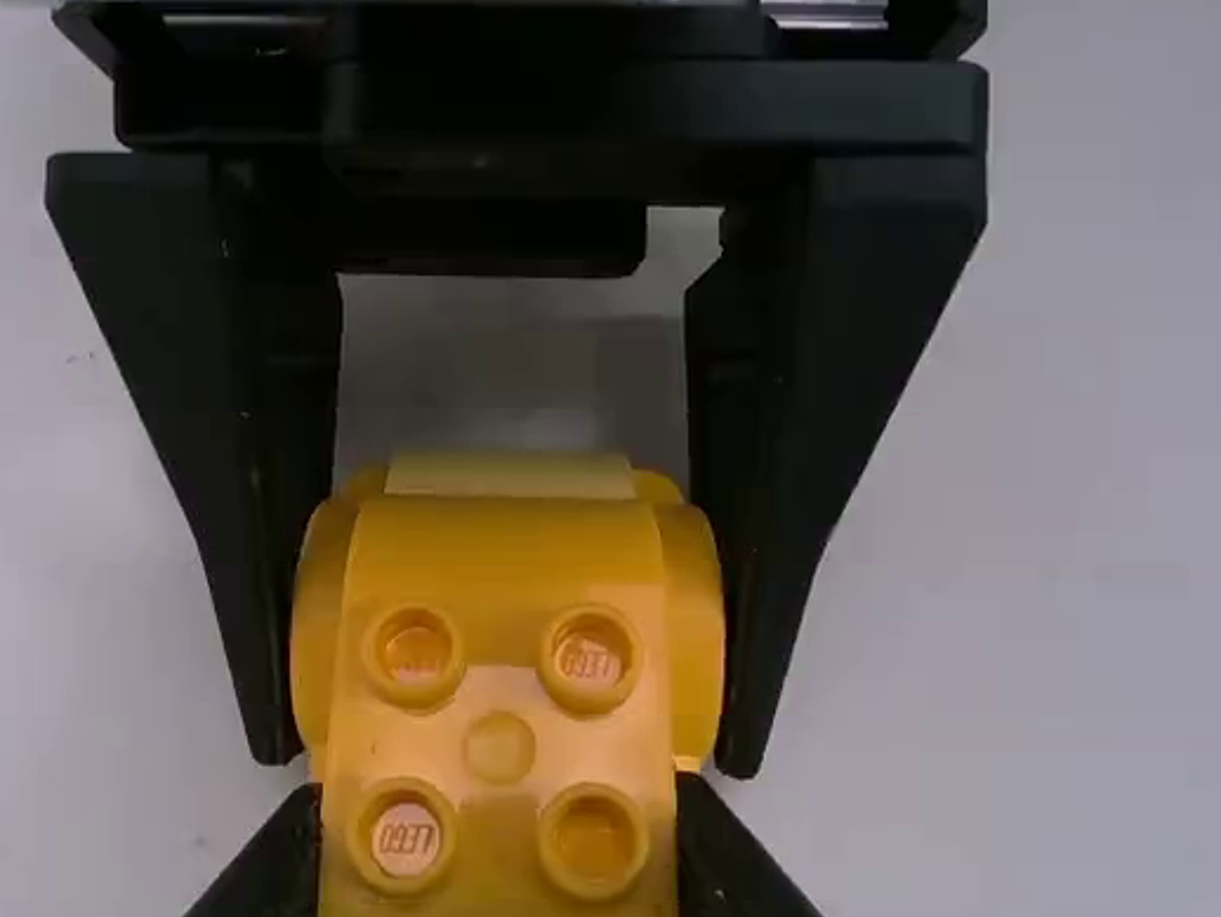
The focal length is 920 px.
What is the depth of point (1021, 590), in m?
0.149
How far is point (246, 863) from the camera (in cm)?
7.4
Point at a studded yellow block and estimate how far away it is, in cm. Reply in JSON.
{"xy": [507, 642], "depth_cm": 9.0}
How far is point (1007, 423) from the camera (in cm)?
16.2
